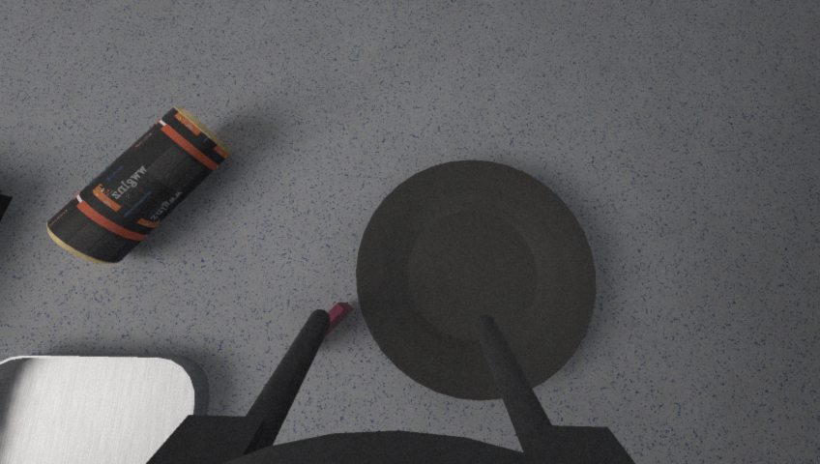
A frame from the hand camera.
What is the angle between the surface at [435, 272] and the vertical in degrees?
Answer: 90 deg.
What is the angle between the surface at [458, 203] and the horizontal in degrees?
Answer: 23 deg.
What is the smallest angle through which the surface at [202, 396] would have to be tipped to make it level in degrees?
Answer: 90 deg.
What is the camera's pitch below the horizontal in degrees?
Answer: 77 deg.
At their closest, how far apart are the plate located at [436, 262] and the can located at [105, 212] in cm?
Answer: 14 cm.
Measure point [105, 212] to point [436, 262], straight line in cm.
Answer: 25 cm.
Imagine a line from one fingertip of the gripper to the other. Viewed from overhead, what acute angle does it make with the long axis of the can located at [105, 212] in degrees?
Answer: 52 deg.
